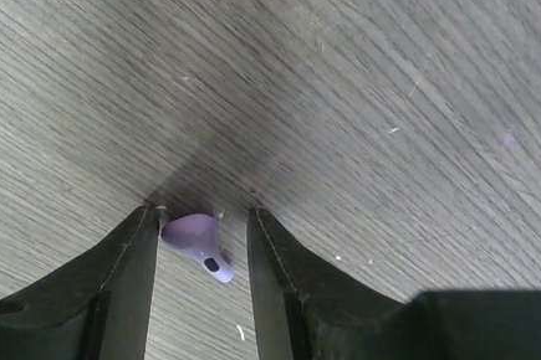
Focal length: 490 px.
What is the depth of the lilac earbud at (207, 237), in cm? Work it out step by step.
Physical span: about 1.4 cm
Edge pixels: (193, 258), (218, 222)
Apparent span = sqrt((218 - 193)^2 + (258 - 222)^2) = 44 px
Depth = focal length * physical span / apparent span = 490 * 1.4 / 44 = 15.6 cm
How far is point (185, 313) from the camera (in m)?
0.180
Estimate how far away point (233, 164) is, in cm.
14.1
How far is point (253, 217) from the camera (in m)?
0.130
